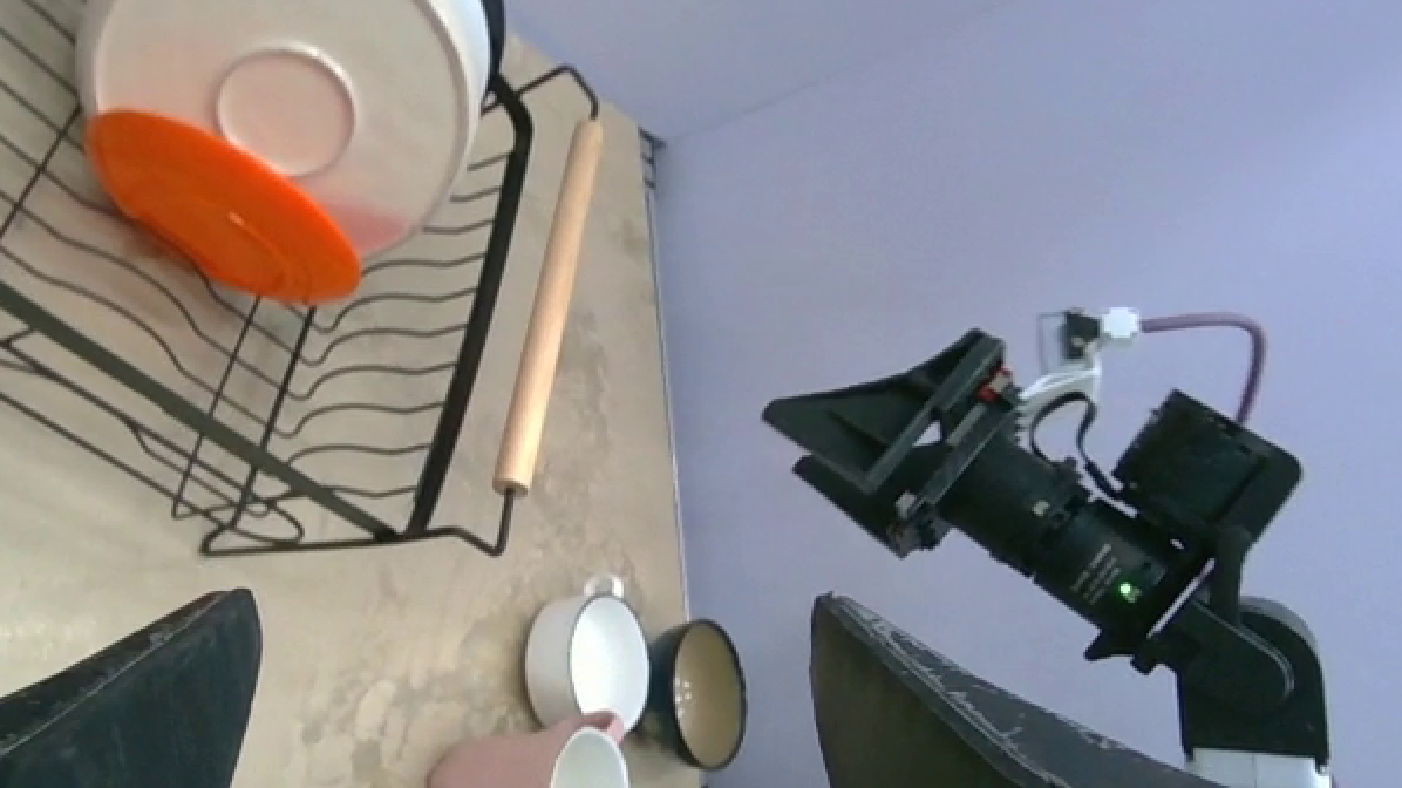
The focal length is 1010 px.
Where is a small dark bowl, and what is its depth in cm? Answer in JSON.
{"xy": [695, 716], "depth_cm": 82.0}
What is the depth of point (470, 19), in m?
0.539
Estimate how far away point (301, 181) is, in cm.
56.1
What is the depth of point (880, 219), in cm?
98.0
